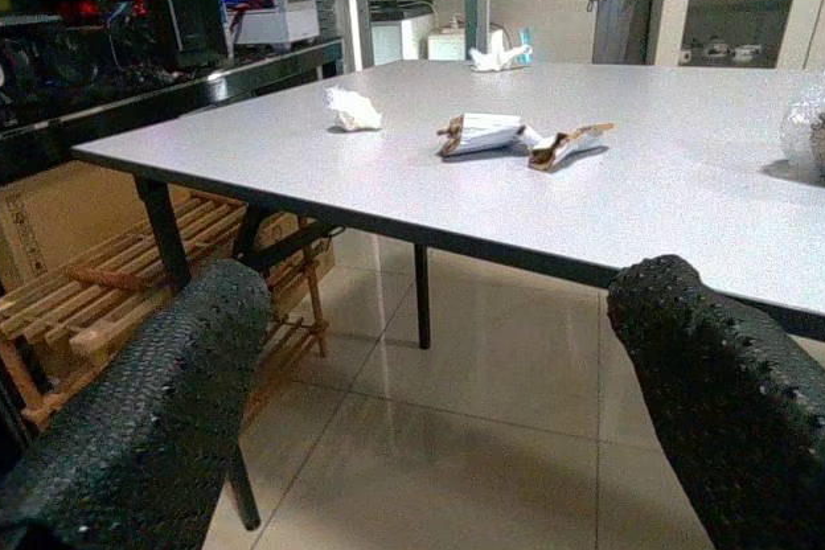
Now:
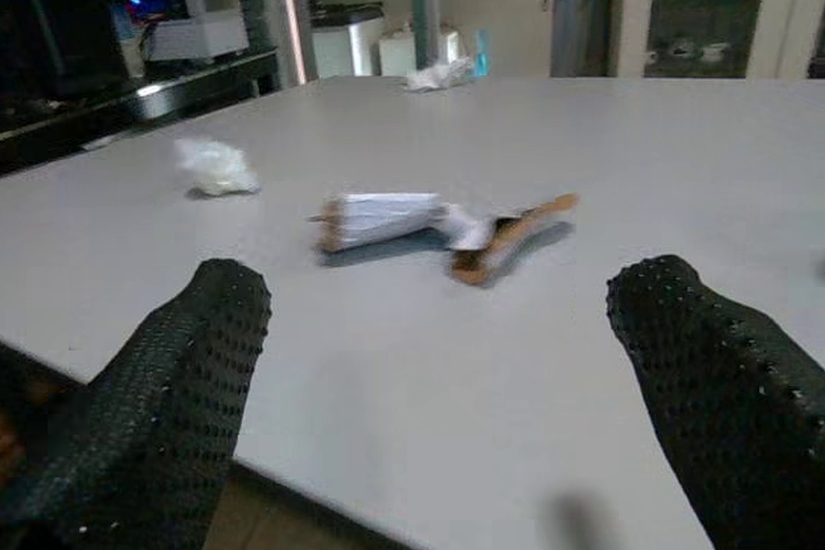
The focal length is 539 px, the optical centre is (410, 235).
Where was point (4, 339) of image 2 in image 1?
[254, 191]
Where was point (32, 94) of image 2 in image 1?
[155, 66]
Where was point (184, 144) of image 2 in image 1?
[332, 91]
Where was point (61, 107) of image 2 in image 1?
[179, 77]
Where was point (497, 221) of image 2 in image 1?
[558, 135]
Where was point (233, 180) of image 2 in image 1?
[364, 119]
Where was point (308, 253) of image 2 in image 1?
[431, 157]
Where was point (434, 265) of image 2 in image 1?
[516, 162]
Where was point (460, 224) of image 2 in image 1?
[534, 138]
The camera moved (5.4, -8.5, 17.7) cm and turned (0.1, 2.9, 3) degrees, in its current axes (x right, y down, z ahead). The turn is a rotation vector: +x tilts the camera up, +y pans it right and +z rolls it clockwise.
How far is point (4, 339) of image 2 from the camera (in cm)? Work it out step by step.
Match in image 1: (254, 191)
Lens distortion: small
With the camera's turn undone = (254, 191) rotated by (-0.1, -2.9, -3) degrees = (222, 200)
Disparity in x = 222 - 4 = 218 px
Pixels from centre = 222 - 410 = -188 px
Depth = (focal length × move right - pixels from centre × move ahead) / disparity = (539 × 5.4 - (-188) × 17.7) / 218 = (2910.6 - (-3327.6)) / 218 = 6238.2 / 218 = 28.6 cm
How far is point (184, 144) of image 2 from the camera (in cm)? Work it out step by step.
Match in image 1: (332, 91)
Lens distortion: small
With the camera's turn undone = (332, 91) rotated by (-0.1, -2.9, -3) degrees = (296, 96)
Disparity in x = 296 - 184 = 112 px
Pixels from centre = 296 - 410 = -114 px
Depth = (focal length × move right - pixels from centre × move ahead) / disparity = (539 × 5.4 - (-114) × 17.7) / 112 = (2910.6 - (-2017.8)) / 112 = 4928.4 / 112 = 44.0 cm
